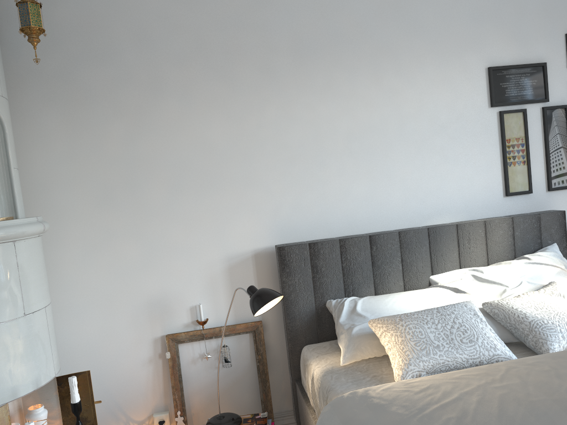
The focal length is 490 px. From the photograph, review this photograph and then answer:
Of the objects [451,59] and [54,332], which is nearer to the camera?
[54,332]

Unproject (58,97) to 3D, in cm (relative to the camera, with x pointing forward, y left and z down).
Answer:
(253, 116, -64)

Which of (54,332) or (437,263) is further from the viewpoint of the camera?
(437,263)

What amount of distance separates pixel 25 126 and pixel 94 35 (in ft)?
1.93

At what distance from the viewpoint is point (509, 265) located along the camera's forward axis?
264cm

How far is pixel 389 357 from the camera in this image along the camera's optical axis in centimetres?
206

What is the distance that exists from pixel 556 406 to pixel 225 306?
1682 millimetres

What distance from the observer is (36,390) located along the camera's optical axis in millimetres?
2228

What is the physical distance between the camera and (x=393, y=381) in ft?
6.52

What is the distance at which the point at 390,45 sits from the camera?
2774 mm

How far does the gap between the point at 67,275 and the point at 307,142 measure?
148cm

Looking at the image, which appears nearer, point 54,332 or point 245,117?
point 54,332

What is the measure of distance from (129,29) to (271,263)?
1454mm

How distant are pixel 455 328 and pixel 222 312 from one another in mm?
1246

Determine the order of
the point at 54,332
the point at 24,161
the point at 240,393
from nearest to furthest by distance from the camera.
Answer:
the point at 54,332
the point at 24,161
the point at 240,393

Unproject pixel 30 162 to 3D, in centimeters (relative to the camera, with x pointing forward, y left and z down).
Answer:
(253, 130, -30)

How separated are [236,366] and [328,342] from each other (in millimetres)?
557

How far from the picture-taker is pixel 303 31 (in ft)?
8.86

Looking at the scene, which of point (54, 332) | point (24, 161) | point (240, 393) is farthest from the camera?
point (240, 393)

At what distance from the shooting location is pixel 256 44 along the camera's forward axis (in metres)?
2.67

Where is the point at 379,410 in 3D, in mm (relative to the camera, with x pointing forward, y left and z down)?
(1685, -328, 650)

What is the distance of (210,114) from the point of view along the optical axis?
265cm

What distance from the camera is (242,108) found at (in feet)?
8.78
